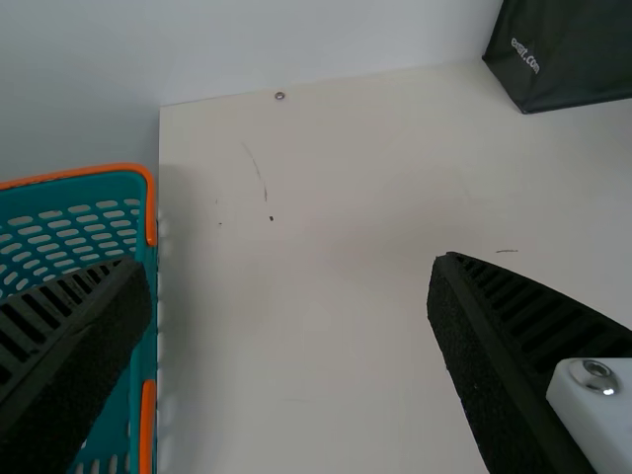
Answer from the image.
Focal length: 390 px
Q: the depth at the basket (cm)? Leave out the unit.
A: 48.0
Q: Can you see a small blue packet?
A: nope
